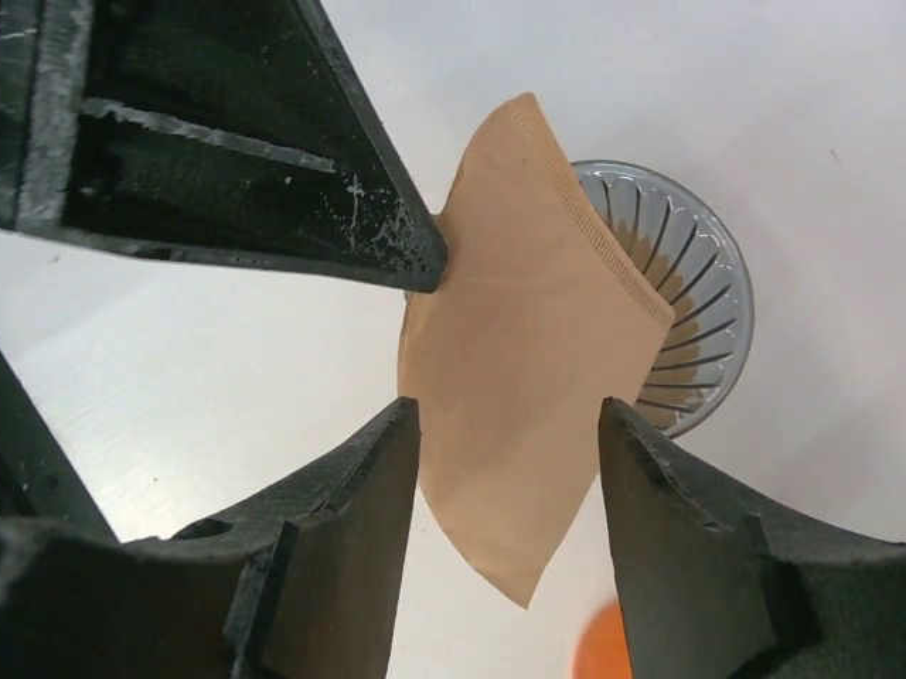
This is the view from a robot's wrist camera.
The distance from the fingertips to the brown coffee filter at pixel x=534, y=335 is 3.2cm.
